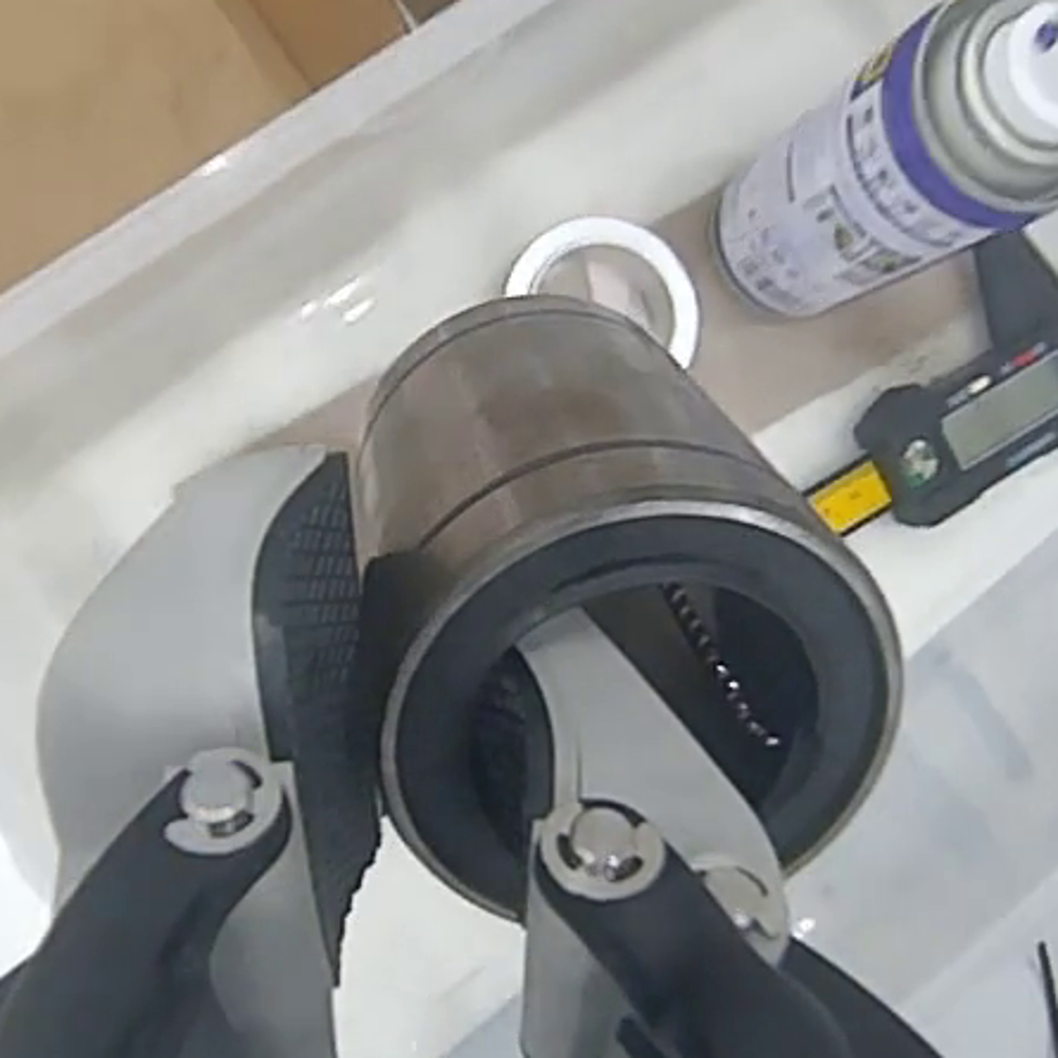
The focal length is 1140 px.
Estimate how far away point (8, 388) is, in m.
0.193
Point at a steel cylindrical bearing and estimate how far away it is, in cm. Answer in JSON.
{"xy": [578, 455], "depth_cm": 11.7}
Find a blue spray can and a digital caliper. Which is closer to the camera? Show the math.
Blue spray can: at (930, 167), depth ≈ 20.6 cm
Digital caliper: at (983, 417), depth ≈ 28.9 cm
Depths: 20.6 < 28.9
Answer: blue spray can
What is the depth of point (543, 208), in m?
0.288
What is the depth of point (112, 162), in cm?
27.3
